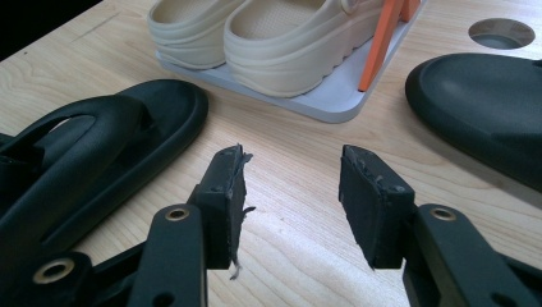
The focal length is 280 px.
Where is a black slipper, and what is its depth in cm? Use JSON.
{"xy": [76, 166], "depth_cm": 17.0}
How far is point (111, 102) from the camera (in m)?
0.199
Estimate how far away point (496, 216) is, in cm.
16.4
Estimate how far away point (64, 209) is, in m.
0.172
